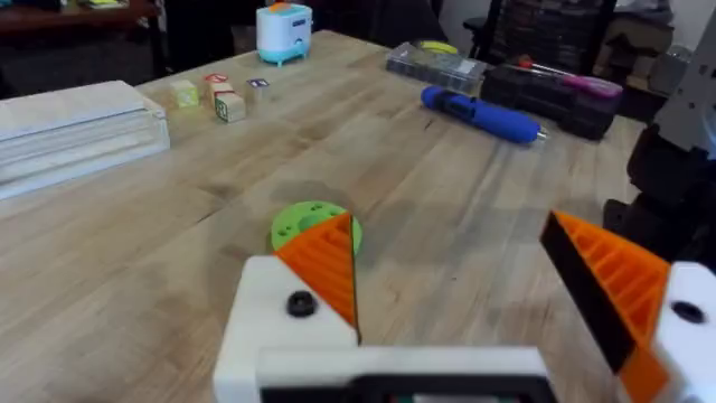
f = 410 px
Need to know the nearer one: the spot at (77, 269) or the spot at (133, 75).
the spot at (77, 269)
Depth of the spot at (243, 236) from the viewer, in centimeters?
approx. 40.5 cm
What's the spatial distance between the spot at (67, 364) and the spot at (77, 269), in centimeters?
approx. 9.4 cm
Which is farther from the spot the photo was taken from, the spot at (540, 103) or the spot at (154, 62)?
the spot at (154, 62)
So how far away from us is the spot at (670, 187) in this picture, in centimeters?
approx. 37.3 cm
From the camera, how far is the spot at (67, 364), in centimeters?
approx. 28.2 cm
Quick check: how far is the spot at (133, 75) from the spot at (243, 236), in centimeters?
approx. 292.6 cm
